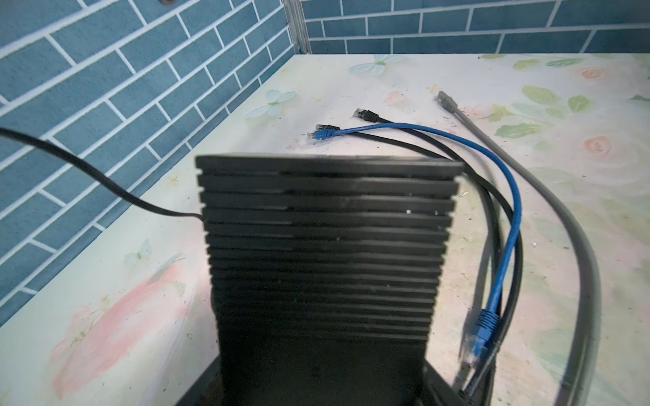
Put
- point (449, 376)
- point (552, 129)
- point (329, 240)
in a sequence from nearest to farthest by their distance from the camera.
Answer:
point (329, 240) < point (449, 376) < point (552, 129)

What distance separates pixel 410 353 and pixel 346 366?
0.020 m

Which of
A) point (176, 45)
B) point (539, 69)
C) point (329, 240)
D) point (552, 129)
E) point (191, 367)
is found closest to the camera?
point (329, 240)

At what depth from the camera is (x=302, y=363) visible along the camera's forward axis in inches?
2.78

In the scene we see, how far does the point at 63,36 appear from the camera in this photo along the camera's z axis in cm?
31.4

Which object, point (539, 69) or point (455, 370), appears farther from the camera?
point (539, 69)

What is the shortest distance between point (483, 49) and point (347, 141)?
375 millimetres

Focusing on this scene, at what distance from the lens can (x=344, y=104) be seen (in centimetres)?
43.3

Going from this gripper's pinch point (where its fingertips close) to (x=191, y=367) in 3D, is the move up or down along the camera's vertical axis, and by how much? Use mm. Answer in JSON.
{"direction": "down", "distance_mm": 88}

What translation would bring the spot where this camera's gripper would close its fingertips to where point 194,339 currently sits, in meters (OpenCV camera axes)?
(-0.133, 0.068, 0.155)

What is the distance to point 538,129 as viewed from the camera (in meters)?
0.296

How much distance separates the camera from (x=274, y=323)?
6.8 cm

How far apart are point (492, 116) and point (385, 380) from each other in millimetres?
396

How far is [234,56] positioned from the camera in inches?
20.47

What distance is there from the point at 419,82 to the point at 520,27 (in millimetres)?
217

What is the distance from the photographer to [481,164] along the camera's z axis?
0.287m

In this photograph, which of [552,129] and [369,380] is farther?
[552,129]

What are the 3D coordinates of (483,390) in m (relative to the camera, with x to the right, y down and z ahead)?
(0.125, 0.117, 0.168)

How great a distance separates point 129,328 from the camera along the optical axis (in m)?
0.277

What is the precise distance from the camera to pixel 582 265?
0.204m

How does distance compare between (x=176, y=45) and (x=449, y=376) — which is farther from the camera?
(x=176, y=45)

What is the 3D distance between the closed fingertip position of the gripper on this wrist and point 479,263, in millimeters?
209

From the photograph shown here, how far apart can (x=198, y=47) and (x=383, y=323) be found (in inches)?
22.93

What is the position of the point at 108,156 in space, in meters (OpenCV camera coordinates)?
(-0.358, -0.107, 0.394)

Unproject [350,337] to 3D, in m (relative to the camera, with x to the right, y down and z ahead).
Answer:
(0.010, 0.032, 0.068)

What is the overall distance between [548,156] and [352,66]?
1.308 feet

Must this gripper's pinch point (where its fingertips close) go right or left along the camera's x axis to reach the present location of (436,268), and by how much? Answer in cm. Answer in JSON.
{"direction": "right", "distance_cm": 3.3}
